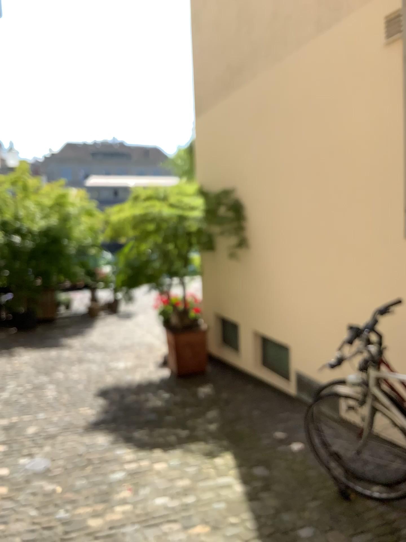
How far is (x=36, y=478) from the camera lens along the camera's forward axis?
3.06 metres

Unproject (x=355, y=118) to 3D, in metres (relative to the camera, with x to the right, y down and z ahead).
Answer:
(1.05, -1.05, 3.20)

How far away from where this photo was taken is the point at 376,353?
2.32 metres

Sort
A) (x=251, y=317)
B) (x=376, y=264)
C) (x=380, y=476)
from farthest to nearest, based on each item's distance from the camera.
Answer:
(x=251, y=317) → (x=376, y=264) → (x=380, y=476)

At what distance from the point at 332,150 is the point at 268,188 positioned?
101 cm

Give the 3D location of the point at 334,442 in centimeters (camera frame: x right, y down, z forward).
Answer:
(91, 121, 323)

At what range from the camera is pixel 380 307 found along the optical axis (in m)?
3.09

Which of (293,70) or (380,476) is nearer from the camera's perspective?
(380,476)

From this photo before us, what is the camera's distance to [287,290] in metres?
4.23

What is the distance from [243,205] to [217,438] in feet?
7.88

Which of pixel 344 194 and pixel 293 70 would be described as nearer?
pixel 344 194

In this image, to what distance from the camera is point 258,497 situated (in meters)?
2.70

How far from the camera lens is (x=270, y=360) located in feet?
15.2

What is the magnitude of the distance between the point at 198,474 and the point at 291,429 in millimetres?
983

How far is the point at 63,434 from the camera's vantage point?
3.81m

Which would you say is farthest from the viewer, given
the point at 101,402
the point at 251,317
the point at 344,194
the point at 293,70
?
the point at 251,317

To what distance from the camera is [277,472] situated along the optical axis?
2994mm

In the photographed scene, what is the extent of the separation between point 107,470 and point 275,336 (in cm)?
207

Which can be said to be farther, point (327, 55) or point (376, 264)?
point (327, 55)

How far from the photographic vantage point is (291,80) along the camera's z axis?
3.91 meters

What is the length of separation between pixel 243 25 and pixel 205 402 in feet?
12.4

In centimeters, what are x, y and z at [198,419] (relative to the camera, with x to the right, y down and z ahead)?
(-4, 130, 402)

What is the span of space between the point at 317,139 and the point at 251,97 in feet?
4.14
